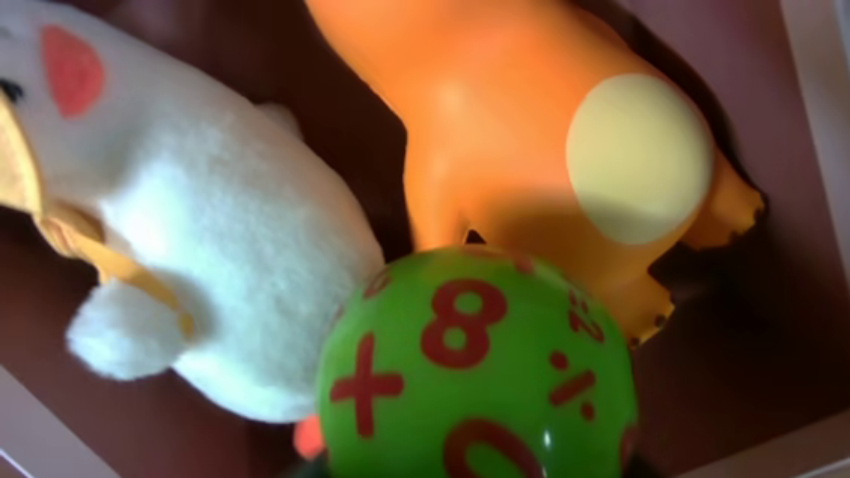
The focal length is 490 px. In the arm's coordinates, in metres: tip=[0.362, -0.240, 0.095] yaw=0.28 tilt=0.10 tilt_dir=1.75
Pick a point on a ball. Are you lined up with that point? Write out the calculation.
Ball: at (476, 394)
Spot straight below the gripper: (479, 270)
Offset right in the picture ≈ 0.000 m
Offset up in the picture ≈ 0.025 m (measured parallel to the ground, though from here the point appears below the landing spot)
Picture right, in the arm's axes = (cos(yaw), sin(yaw)) = (cos(0.28), sin(0.28)) = (0.961, 0.276)
Picture up, in the arm's axes = (-sin(yaw), cos(yaw)) = (-0.276, 0.961)
Move = offset right · picture right + offset up · picture up = 0.000 · (0.961, 0.276) + 0.025 · (-0.276, 0.961) = (-0.007, 0.024) m
Goal = tip + move = (0.362, -0.240) + (-0.007, 0.024) = (0.355, -0.216) m
Distance to move = √((-0.007)² + 0.024²) = 0.025 m
Lined up (within 0.02 m)? 0.025 ≥ 0.02, so no
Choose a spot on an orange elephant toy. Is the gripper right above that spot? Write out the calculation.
Orange elephant toy: at (567, 163)
Spot straight below the gripper: (479, 270)
Offset right in the picture ≈ 0.020 m
Offset up in the picture ≈ 0.051 m
Picture right, in the arm's axes = (cos(yaw), sin(yaw)) = (cos(0.28), sin(0.28)) = (0.961, 0.276)
Picture up, in the arm's axes = (-sin(yaw), cos(yaw)) = (-0.276, 0.961)
Move = offset right · picture right + offset up · picture up = 0.020 · (0.961, 0.276) + 0.051 · (-0.276, 0.961) = (0.005, 0.055) m
Goal = tip + move = (0.362, -0.240) + (0.005, 0.055) = (0.367, -0.185) m
Distance to move = √(0.005² + 0.055²) = 0.055 m
Lined up (within 0.02 m)? 0.055 ≥ 0.02, so no
